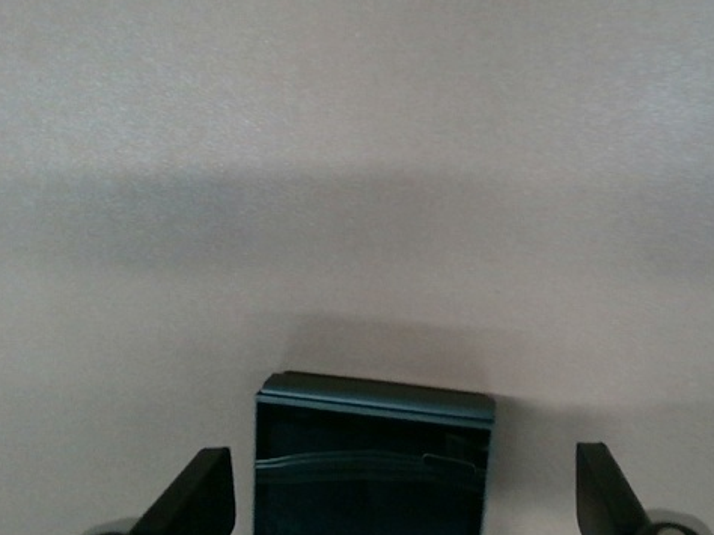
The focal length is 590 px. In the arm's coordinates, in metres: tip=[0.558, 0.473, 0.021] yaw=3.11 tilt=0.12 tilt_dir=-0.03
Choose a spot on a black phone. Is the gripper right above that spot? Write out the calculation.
Black phone: pixel (372, 498)
Spot straight below the gripper: (406, 451)
Gap right in the picture ≈ -0.011 m
Gap up in the picture ≈ -0.015 m
Picture right, in the arm's axes = (cos(yaw), sin(yaw)) = (cos(3.11), sin(3.11)) = (-1.000, 0.032)
Picture up, in the arm's axes = (-sin(yaw), cos(yaw)) = (-0.032, -1.000)
Move = gap right · picture right + gap up · picture up = -0.011 · (-1.000, 0.032) + (-0.015) · (-0.032, -1.000) = (0.011, 0.015) m
Goal = tip + move = (0.558, 0.473) + (0.011, 0.015) = (0.569, 0.488) m
Length of the move = √(0.011² + 0.015²) = 0.019 m
Lined up (within 0.02 m)? 0.019 < 0.02, so yes
